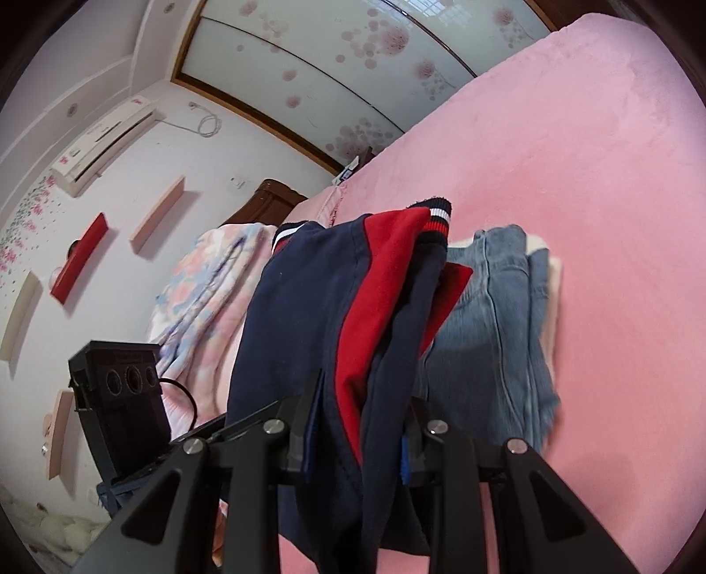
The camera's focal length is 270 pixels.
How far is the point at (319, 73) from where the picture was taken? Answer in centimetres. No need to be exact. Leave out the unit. 136
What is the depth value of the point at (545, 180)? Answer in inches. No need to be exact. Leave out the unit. 13
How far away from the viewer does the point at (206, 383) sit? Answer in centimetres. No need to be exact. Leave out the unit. 59
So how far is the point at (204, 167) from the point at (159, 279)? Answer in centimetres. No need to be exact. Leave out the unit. 83
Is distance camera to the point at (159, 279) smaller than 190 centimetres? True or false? true
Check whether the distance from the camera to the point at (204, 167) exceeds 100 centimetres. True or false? true
